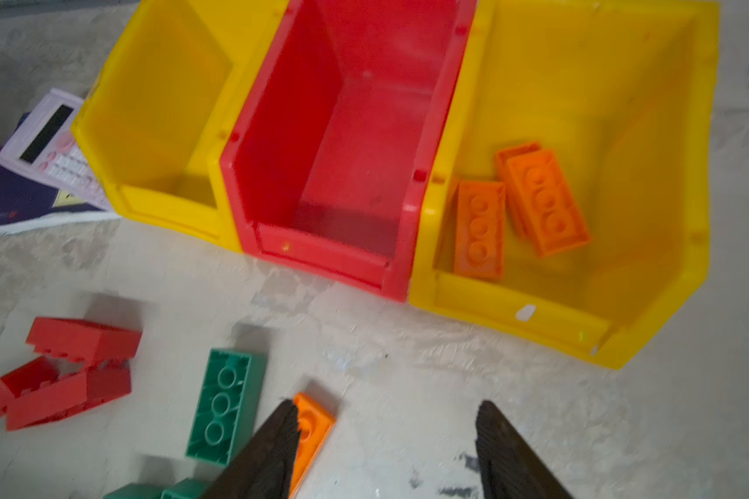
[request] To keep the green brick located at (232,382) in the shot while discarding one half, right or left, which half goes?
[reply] right
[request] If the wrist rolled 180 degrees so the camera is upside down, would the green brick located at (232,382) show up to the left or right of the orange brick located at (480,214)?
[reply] right
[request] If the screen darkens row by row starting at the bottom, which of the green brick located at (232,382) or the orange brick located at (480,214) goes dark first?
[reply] the green brick
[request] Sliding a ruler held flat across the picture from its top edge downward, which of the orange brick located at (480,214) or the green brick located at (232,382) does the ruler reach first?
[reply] the orange brick
